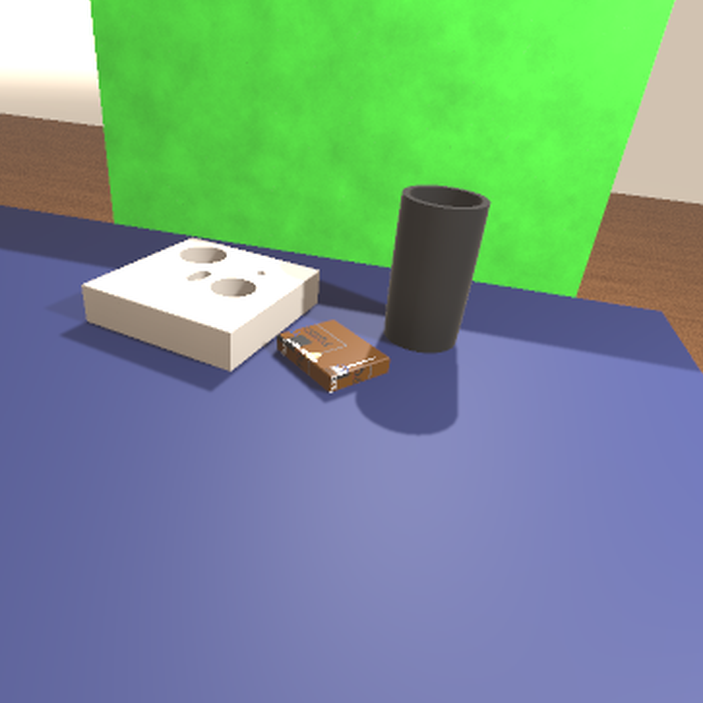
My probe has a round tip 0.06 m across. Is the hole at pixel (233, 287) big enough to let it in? no
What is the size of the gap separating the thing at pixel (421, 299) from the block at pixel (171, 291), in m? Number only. 0.06
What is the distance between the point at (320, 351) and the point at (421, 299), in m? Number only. 0.07
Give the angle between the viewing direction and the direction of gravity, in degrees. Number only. 60
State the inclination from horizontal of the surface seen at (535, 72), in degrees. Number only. 90
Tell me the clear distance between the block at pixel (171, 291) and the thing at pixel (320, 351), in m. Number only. 0.01
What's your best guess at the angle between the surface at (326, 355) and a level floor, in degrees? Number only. 1
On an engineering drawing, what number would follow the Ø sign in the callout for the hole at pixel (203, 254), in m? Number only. 0.04
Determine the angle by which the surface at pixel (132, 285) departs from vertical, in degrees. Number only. 90
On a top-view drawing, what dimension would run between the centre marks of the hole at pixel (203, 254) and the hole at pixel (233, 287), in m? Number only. 0.06
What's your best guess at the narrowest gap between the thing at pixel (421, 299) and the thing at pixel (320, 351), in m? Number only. 0.03
